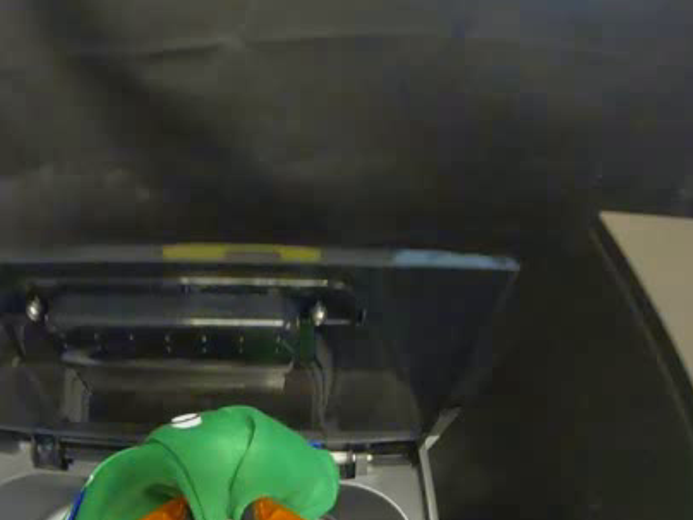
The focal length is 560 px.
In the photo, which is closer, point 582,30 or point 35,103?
point 35,103

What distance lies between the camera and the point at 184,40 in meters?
0.619

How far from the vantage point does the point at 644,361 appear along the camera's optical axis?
0.297 m

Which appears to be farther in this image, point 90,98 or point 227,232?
point 227,232

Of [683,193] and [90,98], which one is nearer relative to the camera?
[90,98]

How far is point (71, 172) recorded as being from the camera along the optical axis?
664mm

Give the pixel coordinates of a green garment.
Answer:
(208, 467)

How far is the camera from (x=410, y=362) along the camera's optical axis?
0.356 meters

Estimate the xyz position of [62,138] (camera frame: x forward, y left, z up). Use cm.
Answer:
(63.0, 35.2, 18.1)

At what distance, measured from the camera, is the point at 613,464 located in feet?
0.983

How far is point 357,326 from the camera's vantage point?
1.063ft

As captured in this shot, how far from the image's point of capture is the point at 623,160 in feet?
3.058

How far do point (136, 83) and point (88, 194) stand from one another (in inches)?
7.52

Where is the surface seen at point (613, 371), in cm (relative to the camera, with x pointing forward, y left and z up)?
(32.4, -17.3, -7.8)

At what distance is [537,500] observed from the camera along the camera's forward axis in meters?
0.368

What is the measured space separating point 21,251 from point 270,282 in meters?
0.137

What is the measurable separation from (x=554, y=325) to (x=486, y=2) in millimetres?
558

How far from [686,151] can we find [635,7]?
0.360 m
